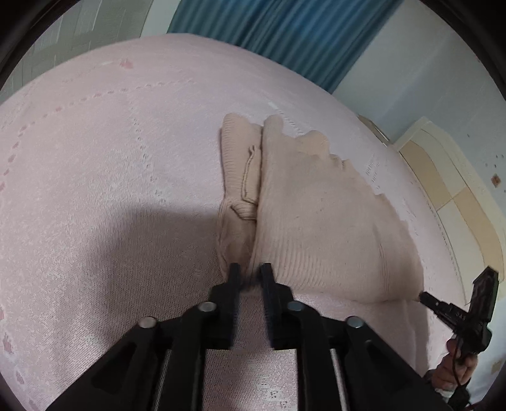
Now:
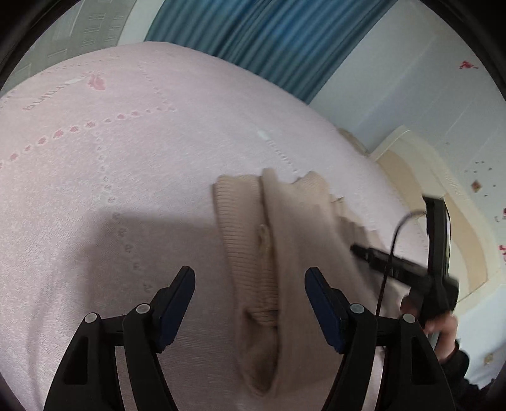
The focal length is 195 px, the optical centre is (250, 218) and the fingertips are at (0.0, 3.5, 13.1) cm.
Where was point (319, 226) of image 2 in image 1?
[313, 166]
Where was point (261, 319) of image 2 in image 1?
[242, 211]
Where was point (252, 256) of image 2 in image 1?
[242, 165]
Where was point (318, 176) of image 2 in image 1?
[320, 134]
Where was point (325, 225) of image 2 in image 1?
[320, 167]
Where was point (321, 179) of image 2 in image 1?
[322, 136]
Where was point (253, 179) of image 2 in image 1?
[255, 126]
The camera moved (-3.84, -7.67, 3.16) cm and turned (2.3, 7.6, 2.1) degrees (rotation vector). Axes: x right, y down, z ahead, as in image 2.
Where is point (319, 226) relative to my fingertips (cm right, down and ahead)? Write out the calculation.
Match in image 1: (313, 166)
Lens distortion: too large to triangulate
Estimated depth ≈ 24.5 cm
Right of the camera ≈ 9.1 cm
Down from the camera ≈ 1.0 cm
Offset = (right, down, depth) − fingertips = (9.1, 1.0, 24.5) − (0.0, 3.5, 13.1) = (9.1, -2.5, 11.4) cm
Between the fingers? no
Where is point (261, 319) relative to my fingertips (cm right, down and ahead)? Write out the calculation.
Match in image 1: (242, 211)
Lens distortion: too large to triangulate
Estimated depth ≈ 13.8 cm
Right of the camera ≈ 0.9 cm
Down from the camera ≈ 7.9 cm
Offset = (right, down, depth) − fingertips = (0.9, 7.9, 13.8) − (0.0, 3.5, 13.1) = (0.9, 4.4, 0.7) cm
Between the fingers? no
